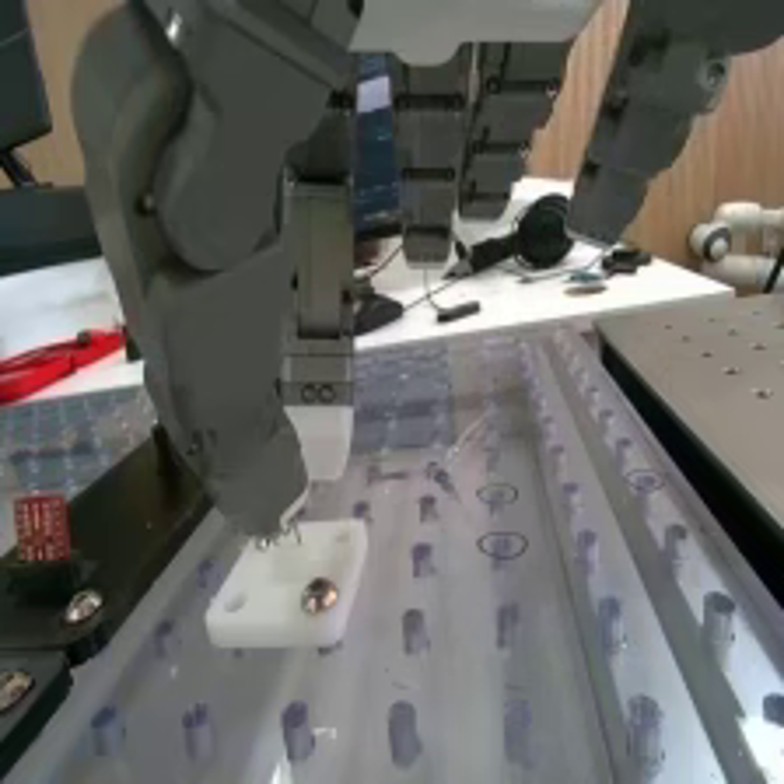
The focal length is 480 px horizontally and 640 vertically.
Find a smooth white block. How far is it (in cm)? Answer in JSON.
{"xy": [260, 607], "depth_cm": 12.9}
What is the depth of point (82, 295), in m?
1.20
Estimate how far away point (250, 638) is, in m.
0.13
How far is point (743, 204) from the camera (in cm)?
204.3
